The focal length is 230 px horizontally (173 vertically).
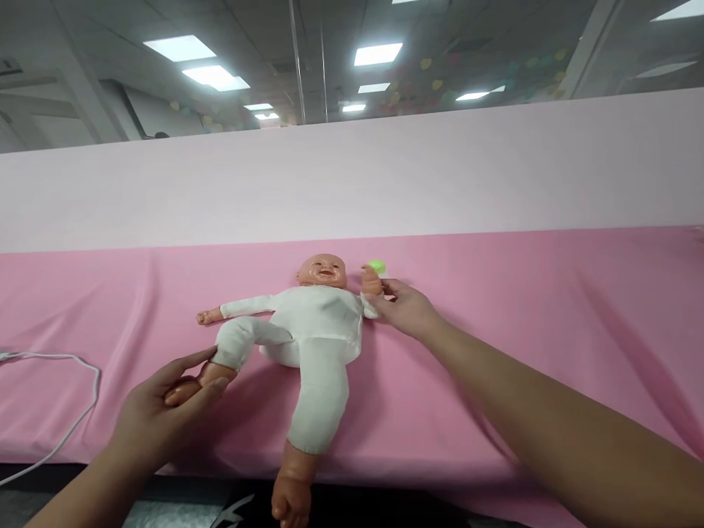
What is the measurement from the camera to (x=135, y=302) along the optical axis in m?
0.511

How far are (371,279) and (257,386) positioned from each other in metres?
0.275

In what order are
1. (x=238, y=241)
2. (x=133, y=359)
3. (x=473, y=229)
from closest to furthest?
(x=133, y=359)
(x=238, y=241)
(x=473, y=229)

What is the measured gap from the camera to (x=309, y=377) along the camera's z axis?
0.281 meters

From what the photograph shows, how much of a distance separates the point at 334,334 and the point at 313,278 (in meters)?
0.160

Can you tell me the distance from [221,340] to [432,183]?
4.160 ft

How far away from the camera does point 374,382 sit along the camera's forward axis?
0.344m

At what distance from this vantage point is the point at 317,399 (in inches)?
10.25

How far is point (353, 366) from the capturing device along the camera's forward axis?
1.215ft

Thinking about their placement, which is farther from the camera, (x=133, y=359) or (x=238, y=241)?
(x=238, y=241)

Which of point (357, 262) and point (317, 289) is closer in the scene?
point (317, 289)

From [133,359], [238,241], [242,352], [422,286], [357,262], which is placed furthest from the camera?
[238,241]

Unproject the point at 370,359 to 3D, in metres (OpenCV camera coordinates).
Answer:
(0.026, 0.201, 0.382)

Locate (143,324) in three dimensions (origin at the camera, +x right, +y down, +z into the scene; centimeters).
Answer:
(-45.0, 17.5, 44.2)

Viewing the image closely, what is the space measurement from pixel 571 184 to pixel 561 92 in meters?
0.818

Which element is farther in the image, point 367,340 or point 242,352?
point 367,340

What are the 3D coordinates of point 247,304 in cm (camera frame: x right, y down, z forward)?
(-21.8, 11.2, 45.8)

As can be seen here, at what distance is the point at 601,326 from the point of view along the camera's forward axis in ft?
1.600

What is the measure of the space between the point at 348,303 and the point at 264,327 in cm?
17.0

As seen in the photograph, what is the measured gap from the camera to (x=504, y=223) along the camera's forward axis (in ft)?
4.782

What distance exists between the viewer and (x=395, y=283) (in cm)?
41.5

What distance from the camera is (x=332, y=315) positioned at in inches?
15.63

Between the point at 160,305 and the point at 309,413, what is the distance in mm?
509
